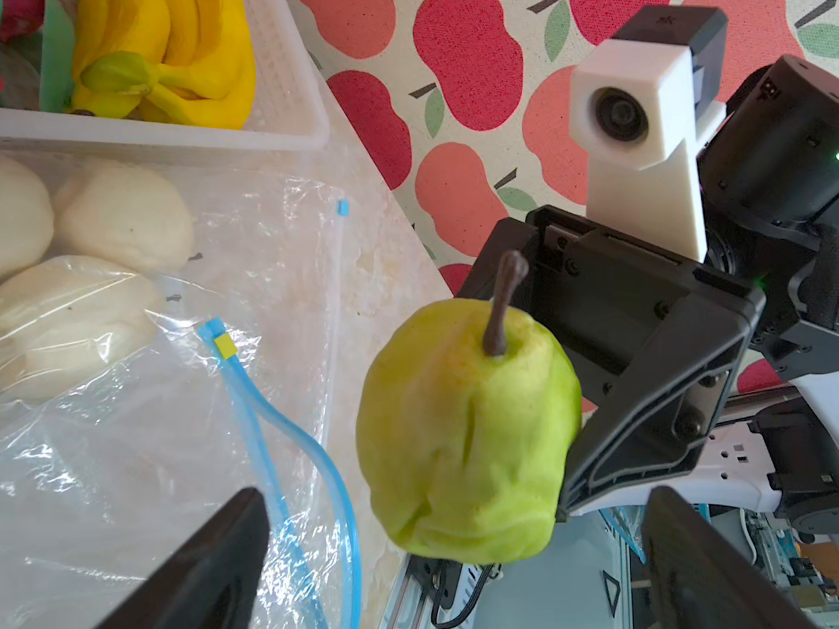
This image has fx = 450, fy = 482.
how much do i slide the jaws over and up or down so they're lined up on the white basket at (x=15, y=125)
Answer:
left 21.4 cm, up 4.0 cm
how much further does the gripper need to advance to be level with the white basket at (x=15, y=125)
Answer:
~15.9 cm
